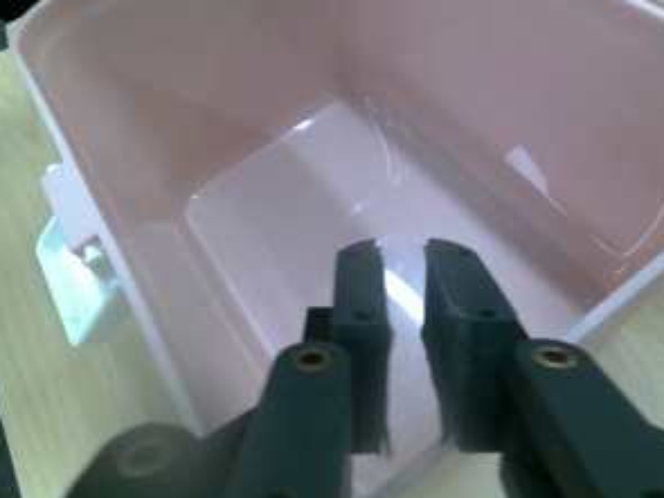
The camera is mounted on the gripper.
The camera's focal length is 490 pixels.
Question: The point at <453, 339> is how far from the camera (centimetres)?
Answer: 7.9 centimetres

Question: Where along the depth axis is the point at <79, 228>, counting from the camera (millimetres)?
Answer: 131 millimetres

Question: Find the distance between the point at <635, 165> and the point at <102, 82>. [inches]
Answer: 8.7 inches

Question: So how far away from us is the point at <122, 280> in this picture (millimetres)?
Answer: 101 millimetres

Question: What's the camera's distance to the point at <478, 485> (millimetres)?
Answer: 193 millimetres

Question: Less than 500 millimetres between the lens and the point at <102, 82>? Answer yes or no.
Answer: yes

